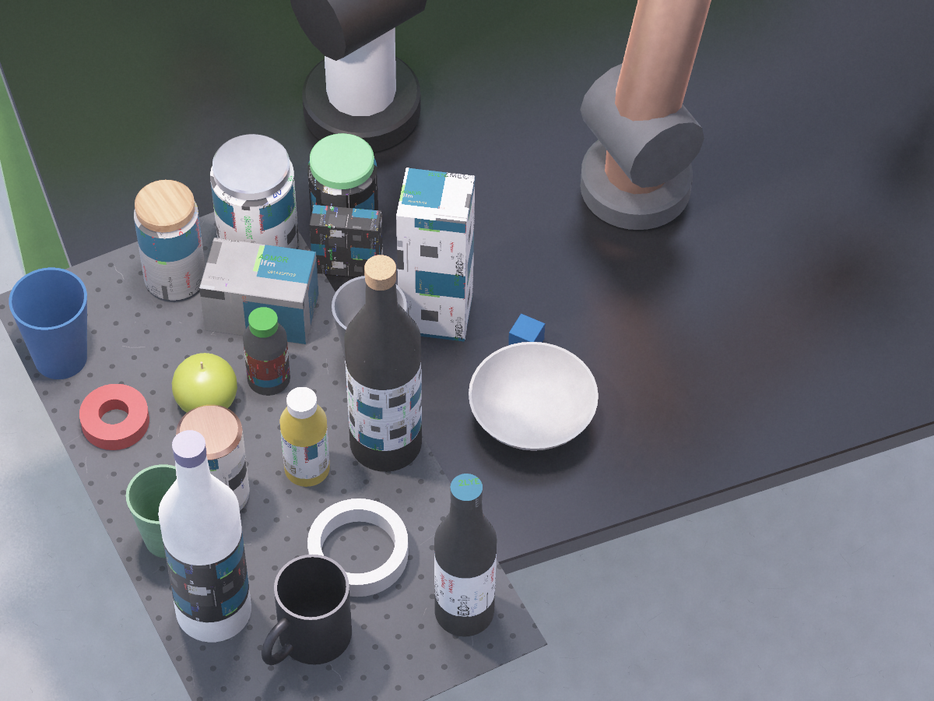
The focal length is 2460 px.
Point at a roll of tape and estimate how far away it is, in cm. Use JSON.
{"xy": [119, 431], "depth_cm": 257.0}
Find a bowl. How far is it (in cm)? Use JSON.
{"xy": [533, 396], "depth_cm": 262.0}
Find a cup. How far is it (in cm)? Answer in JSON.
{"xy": [52, 320], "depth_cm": 263.8}
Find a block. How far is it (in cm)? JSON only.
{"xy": [526, 330], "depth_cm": 263.9}
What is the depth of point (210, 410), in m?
2.461
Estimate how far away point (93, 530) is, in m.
3.289
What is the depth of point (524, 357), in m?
2.625
